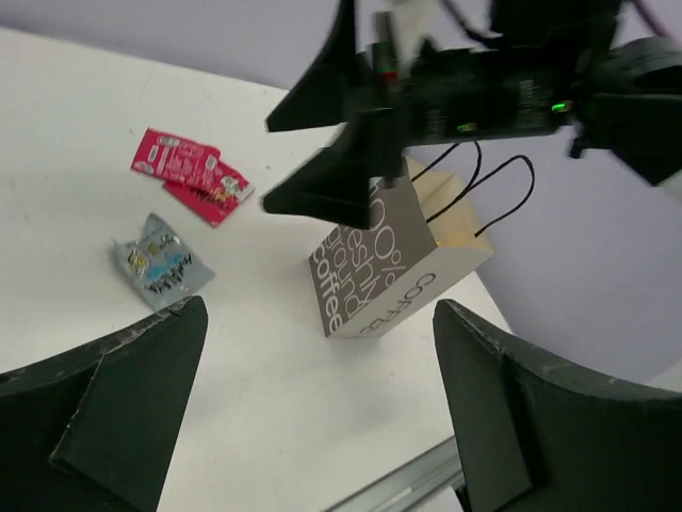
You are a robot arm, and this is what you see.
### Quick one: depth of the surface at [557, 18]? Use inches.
8.9 inches

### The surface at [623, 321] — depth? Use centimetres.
69.8 centimetres

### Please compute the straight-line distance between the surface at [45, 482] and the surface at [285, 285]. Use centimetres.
50.2 centimetres

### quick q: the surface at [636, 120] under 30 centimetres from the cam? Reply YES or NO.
YES

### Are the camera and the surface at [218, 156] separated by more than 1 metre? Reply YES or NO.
NO

